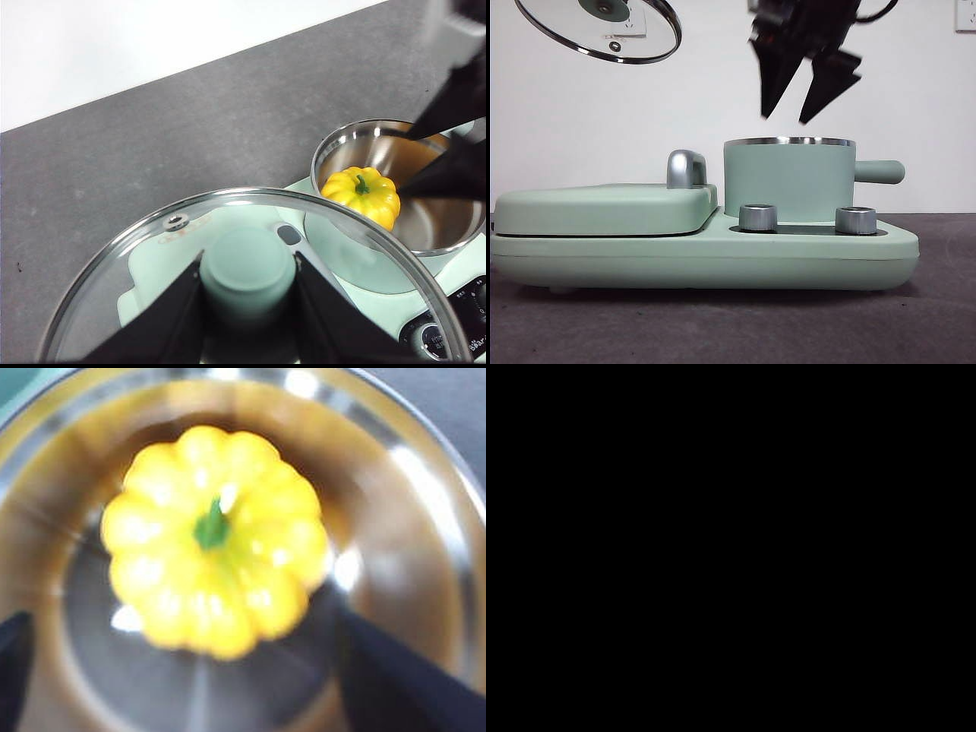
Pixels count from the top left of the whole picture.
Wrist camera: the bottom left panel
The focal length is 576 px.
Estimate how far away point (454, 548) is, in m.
0.15
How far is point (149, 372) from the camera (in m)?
0.16
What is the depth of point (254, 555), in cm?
18.4
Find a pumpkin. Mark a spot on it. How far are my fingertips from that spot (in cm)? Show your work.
Where the fingertips would meet: at (185, 629), depth ≈ 12.3 cm
Pumpkin: at (217, 539), depth ≈ 18.3 cm
Forward = object depth - fingertip depth = 18.3 - 12.3 = 6.0 cm
Right of the fingertips ≈ 1.1 cm
Down from the fingertips ≈ -1.4 cm
Distance = √(forward² + right² + down²) = √(6.0² + 1.1² + (-1.4)²) = 6.3 cm
